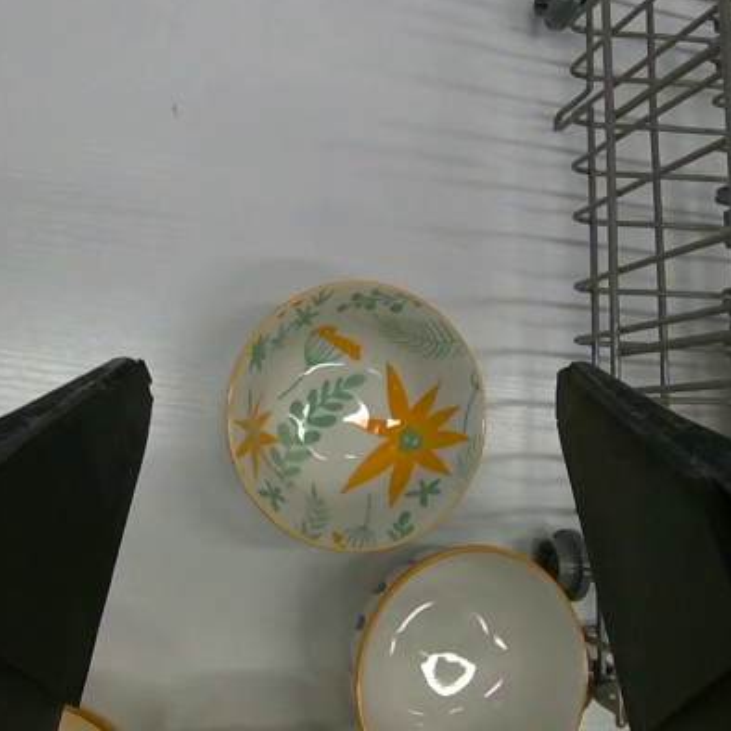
**How much more must the gripper move forward for its fingers to be level with the white bowl @ (466,642)?**
1.0 centimetres

**lateral offset of the white bowl @ (466,642) from the gripper fingers?
A) left 4.7 centimetres
B) right 4.7 centimetres**
B) right 4.7 centimetres

